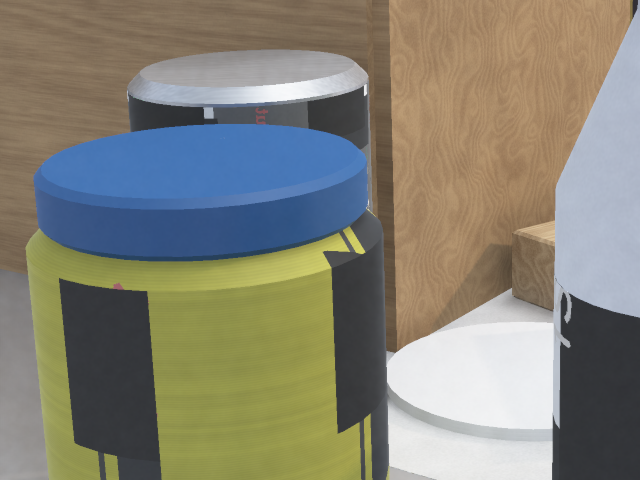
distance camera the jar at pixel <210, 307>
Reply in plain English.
Its depth is about 0.321 m.
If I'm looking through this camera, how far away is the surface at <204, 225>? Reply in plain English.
Approximately 0.319 m.
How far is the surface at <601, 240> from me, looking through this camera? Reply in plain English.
Depth: 0.248 m.
